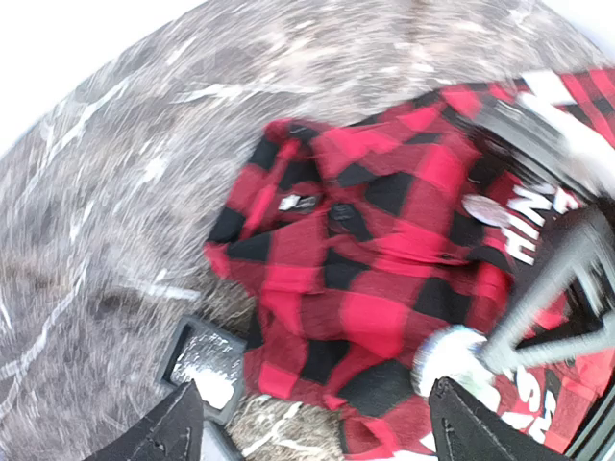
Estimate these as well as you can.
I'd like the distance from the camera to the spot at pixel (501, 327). 130 mm
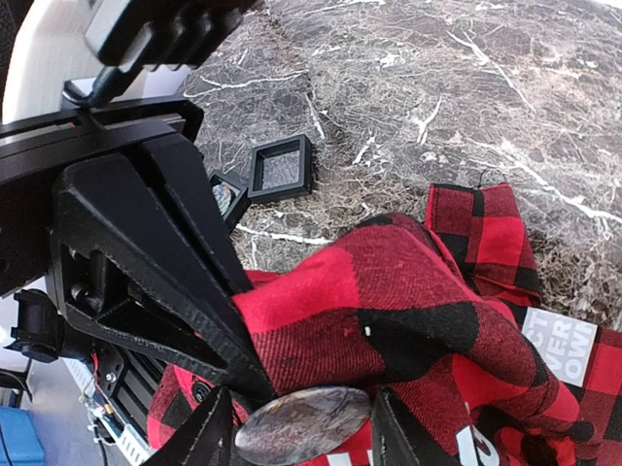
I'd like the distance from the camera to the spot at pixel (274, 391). 81 mm
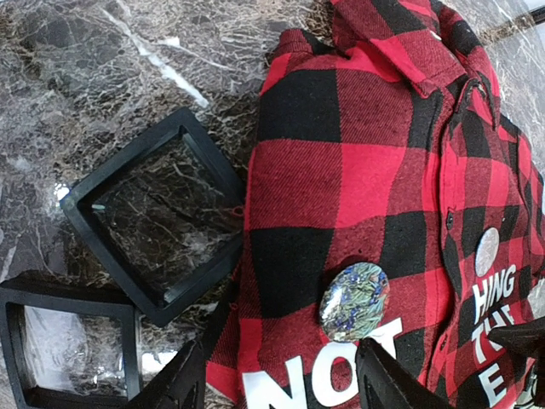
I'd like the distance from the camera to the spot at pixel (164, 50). 131 mm
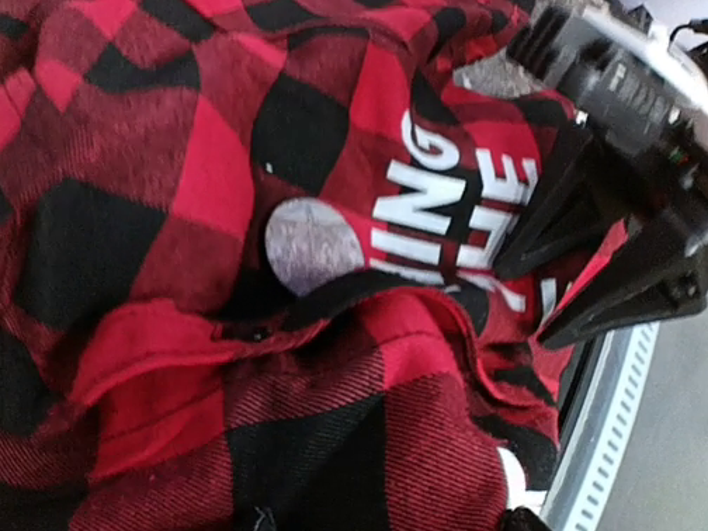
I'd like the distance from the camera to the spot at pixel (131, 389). 101 mm
